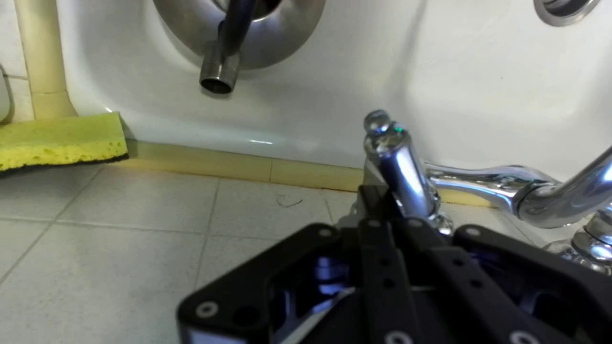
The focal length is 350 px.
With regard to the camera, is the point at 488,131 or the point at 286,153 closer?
the point at 286,153

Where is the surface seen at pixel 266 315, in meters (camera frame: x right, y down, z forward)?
(-0.010, 0.035, 0.087)

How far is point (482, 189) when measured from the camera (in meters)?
0.238

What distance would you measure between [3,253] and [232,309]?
22.5 centimetres

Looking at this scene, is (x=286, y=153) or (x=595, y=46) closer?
(x=286, y=153)

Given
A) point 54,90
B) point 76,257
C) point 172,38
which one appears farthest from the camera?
point 172,38

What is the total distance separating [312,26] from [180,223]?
0.255 m

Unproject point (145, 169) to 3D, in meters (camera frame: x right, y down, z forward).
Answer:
(-0.161, -0.004, 0.347)

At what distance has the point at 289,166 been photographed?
0.383 meters

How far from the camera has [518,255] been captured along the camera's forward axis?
0.351ft

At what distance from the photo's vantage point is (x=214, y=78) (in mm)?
336

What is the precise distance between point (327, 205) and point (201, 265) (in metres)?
0.147

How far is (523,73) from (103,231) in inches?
22.69

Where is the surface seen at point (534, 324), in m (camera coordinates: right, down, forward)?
(0.047, 0.032, 0.073)

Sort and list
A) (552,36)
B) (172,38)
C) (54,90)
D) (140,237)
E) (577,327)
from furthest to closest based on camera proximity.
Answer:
(552,36), (172,38), (54,90), (140,237), (577,327)

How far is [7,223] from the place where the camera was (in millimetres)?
248

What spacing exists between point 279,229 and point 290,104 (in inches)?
7.57

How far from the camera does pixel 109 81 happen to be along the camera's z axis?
1.120 ft

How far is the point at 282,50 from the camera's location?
15.33 inches

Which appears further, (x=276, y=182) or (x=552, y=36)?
(x=552, y=36)

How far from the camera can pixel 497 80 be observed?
0.524m

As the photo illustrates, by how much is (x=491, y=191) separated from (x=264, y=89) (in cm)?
30.4

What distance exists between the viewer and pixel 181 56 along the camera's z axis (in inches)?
15.46
